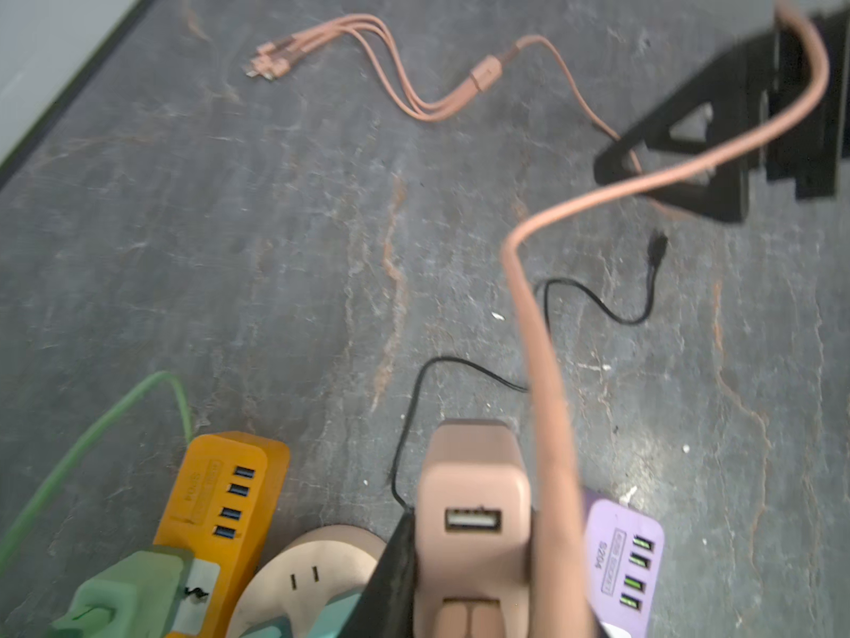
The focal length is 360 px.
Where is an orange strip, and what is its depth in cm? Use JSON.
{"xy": [226, 497], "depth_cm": 20.9}
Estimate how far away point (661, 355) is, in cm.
27.3
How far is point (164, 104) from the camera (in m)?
0.293
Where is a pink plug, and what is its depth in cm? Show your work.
Position in the image: (472, 513)
Edge pixels: (415, 528), (530, 530)
Apparent size = √((530 - 415)² + (530 - 528)²) = 115 px
True size ≈ 2.3 cm
Distance from the camera = focal length · true size / apparent size = 360 · 2.3 / 115 = 7.2 cm
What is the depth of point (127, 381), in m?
0.247
